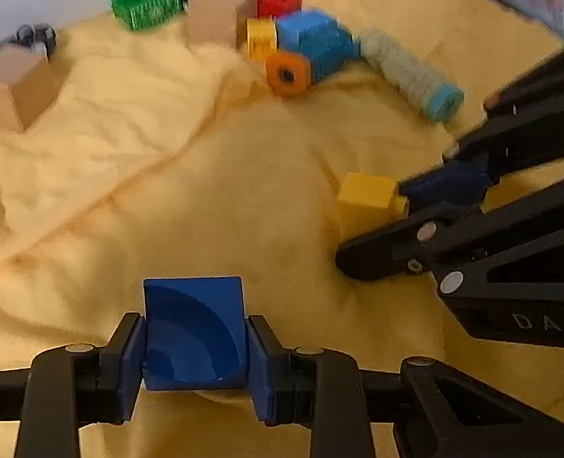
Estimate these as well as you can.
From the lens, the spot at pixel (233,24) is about 248 mm away.
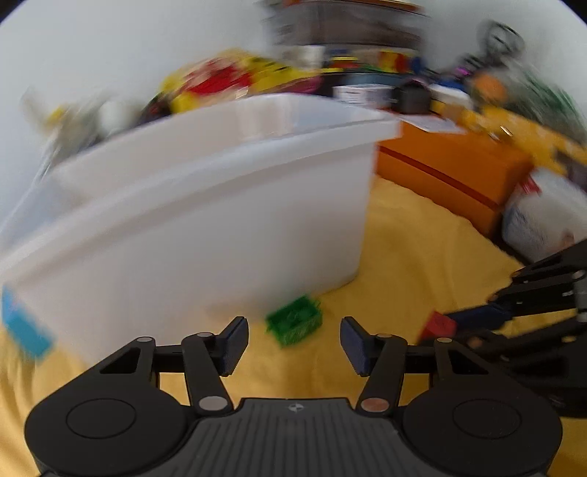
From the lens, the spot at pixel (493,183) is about 224 mm away.
